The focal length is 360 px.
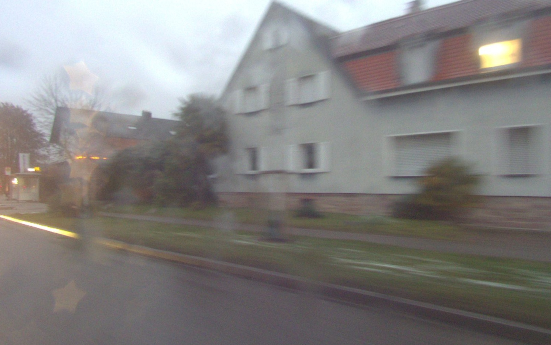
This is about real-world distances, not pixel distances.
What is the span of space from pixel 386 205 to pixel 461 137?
3.30 metres

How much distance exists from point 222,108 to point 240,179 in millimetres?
3706

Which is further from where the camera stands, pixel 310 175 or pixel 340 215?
pixel 310 175

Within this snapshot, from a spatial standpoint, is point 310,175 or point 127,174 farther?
point 127,174

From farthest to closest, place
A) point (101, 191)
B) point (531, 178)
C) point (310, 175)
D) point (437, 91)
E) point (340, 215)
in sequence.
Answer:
point (101, 191), point (310, 175), point (340, 215), point (437, 91), point (531, 178)

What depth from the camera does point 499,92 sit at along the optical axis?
11779mm

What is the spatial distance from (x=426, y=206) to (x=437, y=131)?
250 cm

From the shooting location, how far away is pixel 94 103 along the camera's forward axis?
113ft

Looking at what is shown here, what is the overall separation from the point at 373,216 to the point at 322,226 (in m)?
1.63

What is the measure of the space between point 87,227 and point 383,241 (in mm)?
9497

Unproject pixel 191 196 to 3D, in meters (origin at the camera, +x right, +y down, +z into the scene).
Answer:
(-4.51, 1.26, 19.28)

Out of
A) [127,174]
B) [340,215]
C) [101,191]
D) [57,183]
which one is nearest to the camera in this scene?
[340,215]

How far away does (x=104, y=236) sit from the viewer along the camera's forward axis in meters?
9.90

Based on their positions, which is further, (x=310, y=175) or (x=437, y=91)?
(x=310, y=175)

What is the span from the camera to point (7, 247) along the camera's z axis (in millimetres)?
9172

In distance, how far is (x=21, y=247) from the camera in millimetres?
9035

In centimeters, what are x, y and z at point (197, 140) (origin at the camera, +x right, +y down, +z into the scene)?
(-353, -140, 1618)

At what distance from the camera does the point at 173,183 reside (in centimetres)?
1867

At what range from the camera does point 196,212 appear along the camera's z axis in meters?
16.7

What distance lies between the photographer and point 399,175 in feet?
44.8

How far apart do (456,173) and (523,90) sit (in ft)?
9.70

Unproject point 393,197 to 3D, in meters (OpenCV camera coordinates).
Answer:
(4.23, 0.87, 13.55)

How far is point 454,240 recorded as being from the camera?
980cm
